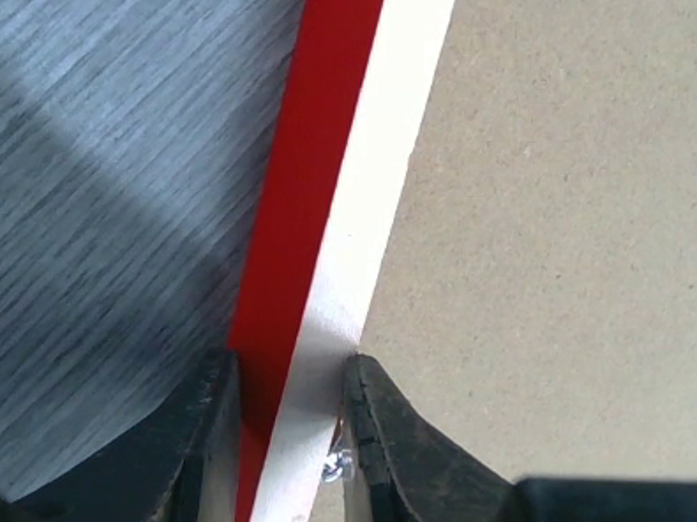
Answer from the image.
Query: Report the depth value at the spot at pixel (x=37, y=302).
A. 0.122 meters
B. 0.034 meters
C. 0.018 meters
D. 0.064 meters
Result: A. 0.122 meters
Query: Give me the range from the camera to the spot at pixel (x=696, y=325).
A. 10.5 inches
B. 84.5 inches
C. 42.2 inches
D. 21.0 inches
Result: A. 10.5 inches
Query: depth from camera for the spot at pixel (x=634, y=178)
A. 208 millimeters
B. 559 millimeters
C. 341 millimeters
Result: A. 208 millimeters
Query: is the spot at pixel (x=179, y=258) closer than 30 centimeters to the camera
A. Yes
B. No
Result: A. Yes
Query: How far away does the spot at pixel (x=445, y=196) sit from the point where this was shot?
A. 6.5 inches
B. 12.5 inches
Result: A. 6.5 inches
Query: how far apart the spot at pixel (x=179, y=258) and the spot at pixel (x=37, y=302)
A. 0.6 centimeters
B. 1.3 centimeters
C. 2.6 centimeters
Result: C. 2.6 centimeters
